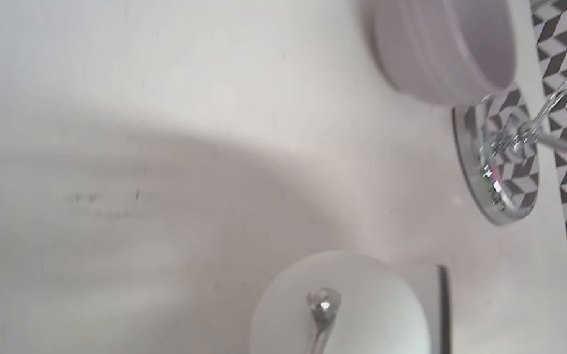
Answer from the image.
The depth of the spot at 30,80 is 14.6 cm.
In this image, the spot at 503,283 is behind the spot at 30,204 by roughly 30.0 cm.
Looking through the camera, the spot at 213,224 is about 19.2 cm away.
Comparing the spot at 112,206 with the spot at 273,165, the object at greater depth is the spot at 273,165.
Looking through the camera, the spot at 258,230 is about 21.3 cm away.
A string stretched from the spot at 273,165 to the spot at 30,204 would measure 12.9 cm.
